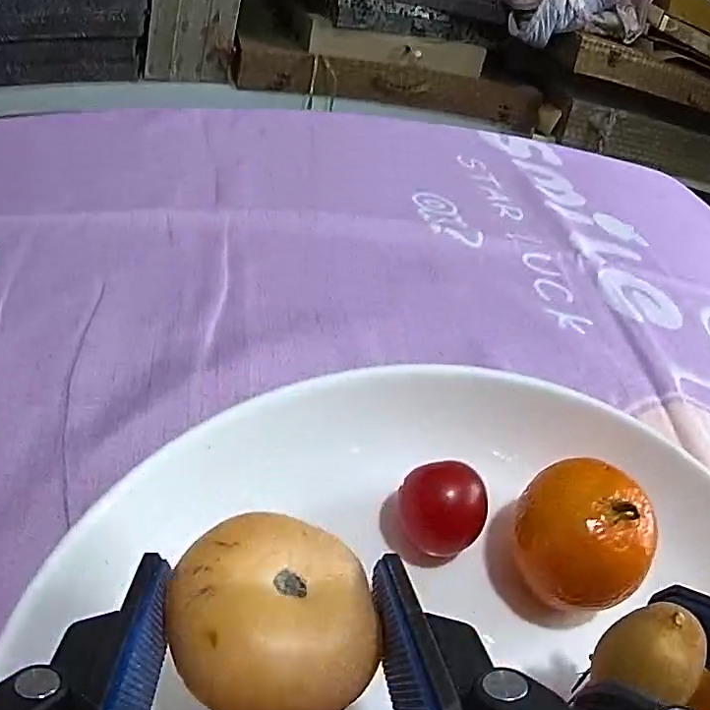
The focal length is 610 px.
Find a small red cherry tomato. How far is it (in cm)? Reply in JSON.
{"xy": [443, 506], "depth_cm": 16.4}
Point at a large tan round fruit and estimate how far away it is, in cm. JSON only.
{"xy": [273, 620], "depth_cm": 10.1}
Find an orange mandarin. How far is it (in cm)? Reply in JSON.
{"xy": [586, 534], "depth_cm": 14.7}
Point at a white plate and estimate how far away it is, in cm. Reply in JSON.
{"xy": [271, 455], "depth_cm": 17.1}
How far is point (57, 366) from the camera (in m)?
0.22
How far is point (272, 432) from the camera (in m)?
0.17
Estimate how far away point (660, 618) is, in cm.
10.5
